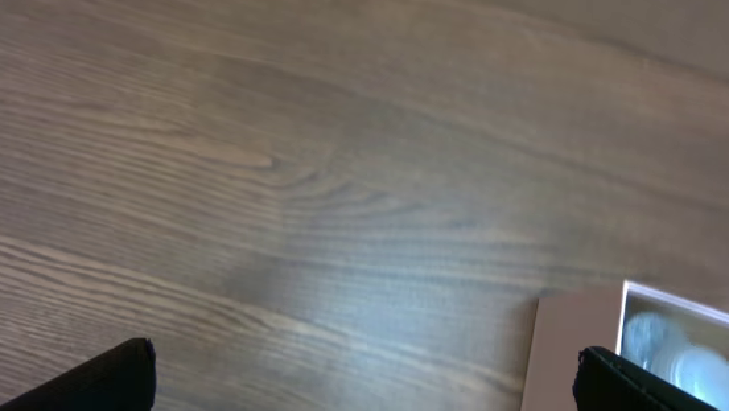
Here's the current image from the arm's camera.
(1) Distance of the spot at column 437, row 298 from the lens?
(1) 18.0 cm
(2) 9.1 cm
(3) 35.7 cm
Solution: 3
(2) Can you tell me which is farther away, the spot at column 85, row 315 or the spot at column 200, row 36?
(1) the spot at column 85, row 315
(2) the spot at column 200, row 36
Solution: 2
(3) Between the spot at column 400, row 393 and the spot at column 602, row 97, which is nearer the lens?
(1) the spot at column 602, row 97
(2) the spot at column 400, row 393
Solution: 2
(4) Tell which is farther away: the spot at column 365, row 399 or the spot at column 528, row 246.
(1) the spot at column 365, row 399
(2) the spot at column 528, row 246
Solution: 2
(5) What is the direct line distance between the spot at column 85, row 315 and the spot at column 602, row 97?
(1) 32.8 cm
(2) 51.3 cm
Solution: 2
